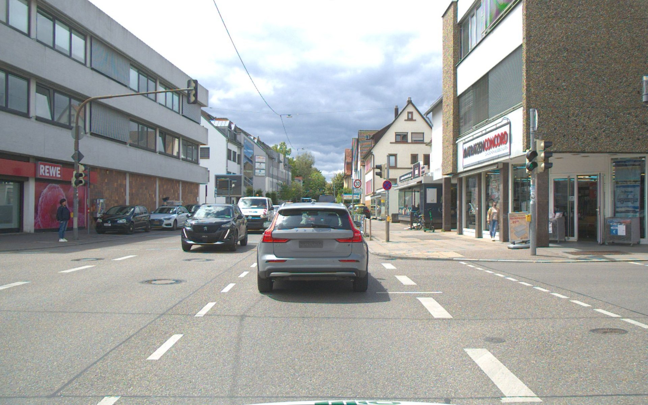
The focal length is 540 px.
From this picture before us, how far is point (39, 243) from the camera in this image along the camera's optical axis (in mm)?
21191

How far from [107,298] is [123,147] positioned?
28287 mm

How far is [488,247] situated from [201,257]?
364 inches

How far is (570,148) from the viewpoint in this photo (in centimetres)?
1677

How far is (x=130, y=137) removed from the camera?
3693 cm

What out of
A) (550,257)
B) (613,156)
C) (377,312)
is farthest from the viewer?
(613,156)

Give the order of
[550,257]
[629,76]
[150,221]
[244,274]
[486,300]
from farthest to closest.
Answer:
[150,221]
[629,76]
[550,257]
[244,274]
[486,300]

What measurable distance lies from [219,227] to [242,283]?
7.95 m

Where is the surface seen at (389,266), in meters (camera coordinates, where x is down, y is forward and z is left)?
(1.58, 13.42, -1.50)

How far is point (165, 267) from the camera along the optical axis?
12.9m

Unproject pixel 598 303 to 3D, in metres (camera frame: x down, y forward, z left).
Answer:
(1.42, 7.76, -3.84)

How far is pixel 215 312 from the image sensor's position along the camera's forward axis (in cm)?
748

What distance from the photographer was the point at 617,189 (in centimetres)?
1819

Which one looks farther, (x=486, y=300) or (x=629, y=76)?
(x=629, y=76)

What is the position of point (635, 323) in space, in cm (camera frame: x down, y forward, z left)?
(142, 655, -369)

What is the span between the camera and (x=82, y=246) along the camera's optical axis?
67.7 feet

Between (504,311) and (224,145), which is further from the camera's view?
(224,145)

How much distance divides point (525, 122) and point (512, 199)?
4.52 metres

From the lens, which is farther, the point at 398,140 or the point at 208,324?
the point at 398,140

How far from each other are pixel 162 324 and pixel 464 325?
375 cm

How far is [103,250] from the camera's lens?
732 inches

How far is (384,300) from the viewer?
8.33 m

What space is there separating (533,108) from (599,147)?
3.27 meters
